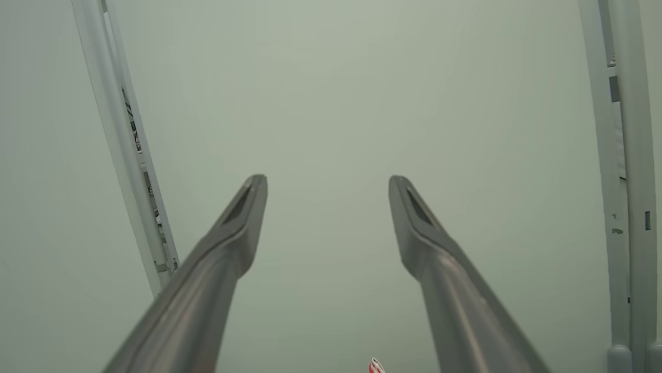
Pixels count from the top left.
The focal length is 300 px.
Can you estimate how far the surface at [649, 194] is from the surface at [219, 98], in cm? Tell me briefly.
Around 83.7 cm, point to point.
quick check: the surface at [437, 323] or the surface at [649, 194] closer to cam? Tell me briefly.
Going with the surface at [437, 323].
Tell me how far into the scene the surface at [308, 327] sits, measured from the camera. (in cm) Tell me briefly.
74.0 cm from the camera.
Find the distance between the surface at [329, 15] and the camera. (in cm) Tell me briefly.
Maybe 56.4 cm.
